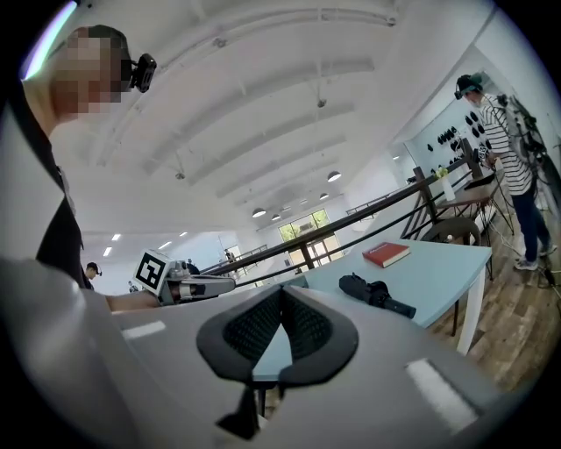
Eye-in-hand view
does the umbrella at pixel (372, 292) sit further than 0.76 m away from the lens Answer: no
Which is closer to the camera if you compare the surface at (382, 155) and the surface at (327, 156)? Answer: the surface at (382, 155)
Estimate the distance between the camera and the surface at (181, 265). Give it in m. No need to be exact. Answer: 0.2 m
Quick one: the surface at (344, 142) or the surface at (347, 284), which is farther out from the camera? Answer: the surface at (344, 142)
how much further is the surface at (325, 153) than the surface at (391, 124) from the cam
Give it in m. No need to be exact. Answer: 2.5 m
Taking depth into account, what's the distance between the surface at (344, 142) and the umbrella at pixel (372, 292)? Give it in m. No need to be exact. Answer: 5.6 m
Q: distance between the surface at (327, 156) and the surface at (325, 153)? Give it in m. No need to be exact. Answer: 0.3 m
how far is it the surface at (181, 265) to the surface at (382, 155)
Give it in m. No need to be exact. Answer: 5.1 m
